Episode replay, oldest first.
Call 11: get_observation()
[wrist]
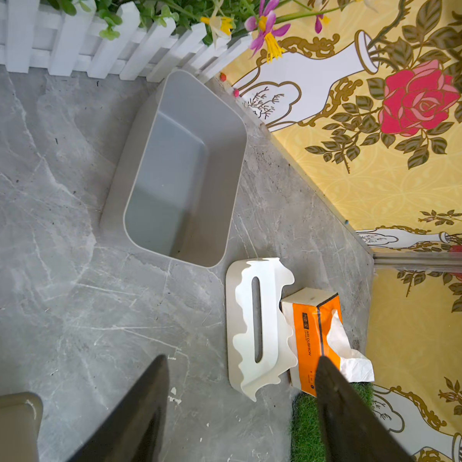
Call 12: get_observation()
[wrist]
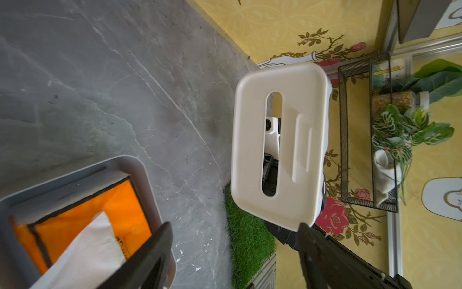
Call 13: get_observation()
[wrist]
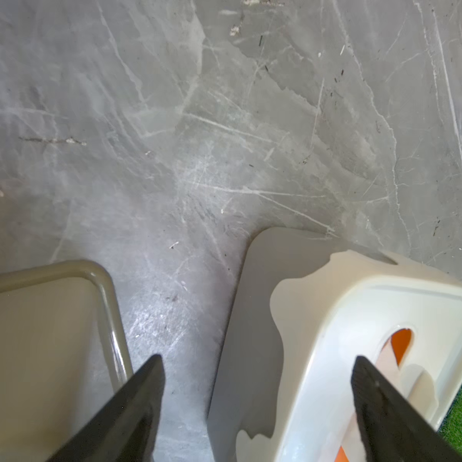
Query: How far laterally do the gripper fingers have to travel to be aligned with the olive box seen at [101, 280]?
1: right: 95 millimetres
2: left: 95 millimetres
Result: 2
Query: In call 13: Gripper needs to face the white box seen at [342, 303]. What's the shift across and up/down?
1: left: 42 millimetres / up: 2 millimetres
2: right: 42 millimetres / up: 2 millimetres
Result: 2
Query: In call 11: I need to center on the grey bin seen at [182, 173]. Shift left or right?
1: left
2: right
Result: 1
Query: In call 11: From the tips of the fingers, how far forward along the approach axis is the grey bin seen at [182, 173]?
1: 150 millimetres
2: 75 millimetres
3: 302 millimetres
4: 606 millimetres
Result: 3
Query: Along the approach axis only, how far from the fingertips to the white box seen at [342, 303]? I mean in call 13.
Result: 31 millimetres
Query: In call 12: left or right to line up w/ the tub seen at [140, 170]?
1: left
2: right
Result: 1
